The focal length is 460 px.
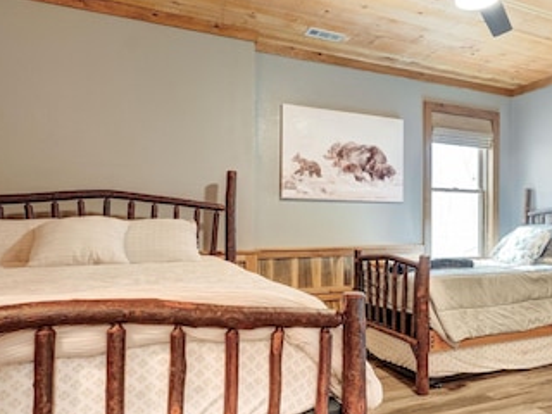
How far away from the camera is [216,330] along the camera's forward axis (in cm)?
112

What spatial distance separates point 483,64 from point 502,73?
33cm

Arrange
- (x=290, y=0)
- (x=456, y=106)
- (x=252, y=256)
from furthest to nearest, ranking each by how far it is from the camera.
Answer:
(x=456, y=106), (x=252, y=256), (x=290, y=0)

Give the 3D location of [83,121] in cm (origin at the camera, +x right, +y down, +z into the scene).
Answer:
(-115, -52, 320)

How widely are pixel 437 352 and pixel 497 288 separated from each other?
592mm

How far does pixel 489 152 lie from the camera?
4353mm

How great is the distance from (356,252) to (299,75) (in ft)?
4.95

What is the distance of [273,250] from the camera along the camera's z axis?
3627 mm

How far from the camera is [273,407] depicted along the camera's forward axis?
1.13 m

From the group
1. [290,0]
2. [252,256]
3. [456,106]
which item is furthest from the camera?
[456,106]

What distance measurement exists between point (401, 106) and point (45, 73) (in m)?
2.63

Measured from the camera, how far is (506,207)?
14.3 feet

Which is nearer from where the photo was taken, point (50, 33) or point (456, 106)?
point (50, 33)

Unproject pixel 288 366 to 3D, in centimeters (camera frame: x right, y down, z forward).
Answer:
(4, 42, 120)

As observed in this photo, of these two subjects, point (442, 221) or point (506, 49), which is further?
point (442, 221)

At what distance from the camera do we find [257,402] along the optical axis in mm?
1156

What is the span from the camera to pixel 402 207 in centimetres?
400

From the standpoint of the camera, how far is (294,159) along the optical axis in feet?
12.2

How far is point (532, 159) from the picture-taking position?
4.13 meters

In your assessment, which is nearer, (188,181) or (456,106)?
(188,181)

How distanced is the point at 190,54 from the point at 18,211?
4.81ft

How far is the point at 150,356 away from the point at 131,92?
99.7 inches

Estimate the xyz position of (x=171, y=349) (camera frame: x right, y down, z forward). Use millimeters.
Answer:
(-212, 307, 1038)
